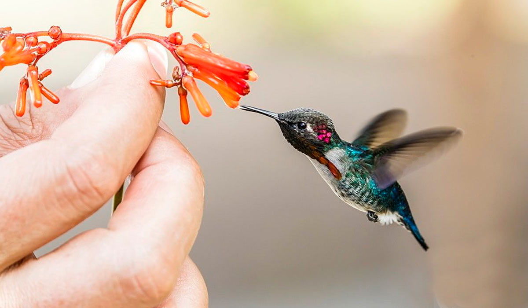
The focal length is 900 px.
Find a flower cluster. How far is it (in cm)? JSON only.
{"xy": [208, 74], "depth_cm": 19.3}
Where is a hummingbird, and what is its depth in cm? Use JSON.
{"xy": [364, 159], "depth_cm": 23.9}
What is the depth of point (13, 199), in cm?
17.9
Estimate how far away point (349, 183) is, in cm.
23.6
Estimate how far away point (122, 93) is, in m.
0.193
